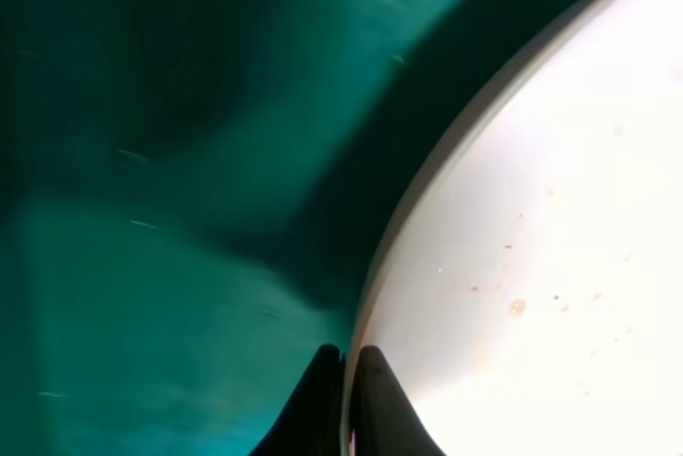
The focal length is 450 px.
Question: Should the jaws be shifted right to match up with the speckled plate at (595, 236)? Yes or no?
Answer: yes

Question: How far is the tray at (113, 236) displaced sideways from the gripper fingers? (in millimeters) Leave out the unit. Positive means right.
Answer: -46

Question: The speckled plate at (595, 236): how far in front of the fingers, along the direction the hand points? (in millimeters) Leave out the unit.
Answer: 11

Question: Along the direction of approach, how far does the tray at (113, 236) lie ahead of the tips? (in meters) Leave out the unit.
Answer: 0.007

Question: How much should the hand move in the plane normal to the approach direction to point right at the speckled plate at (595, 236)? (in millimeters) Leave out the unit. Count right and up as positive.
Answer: [53, 26]

